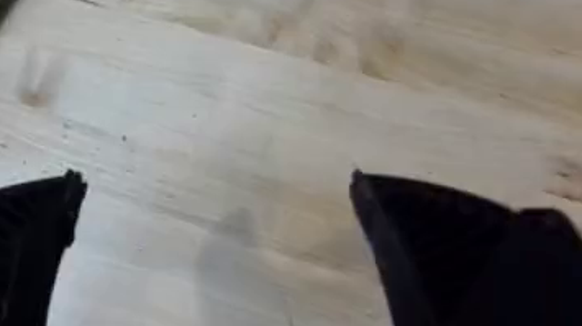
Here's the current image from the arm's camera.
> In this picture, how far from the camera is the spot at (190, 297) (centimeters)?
40.9 cm, roughly.
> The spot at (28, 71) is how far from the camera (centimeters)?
43.3 cm, roughly.
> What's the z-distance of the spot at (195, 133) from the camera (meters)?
Maybe 0.425 m.
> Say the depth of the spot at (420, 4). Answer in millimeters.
About 439 mm from the camera.
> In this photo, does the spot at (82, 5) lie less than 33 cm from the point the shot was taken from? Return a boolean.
false
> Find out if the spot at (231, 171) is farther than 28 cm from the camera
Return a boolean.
true
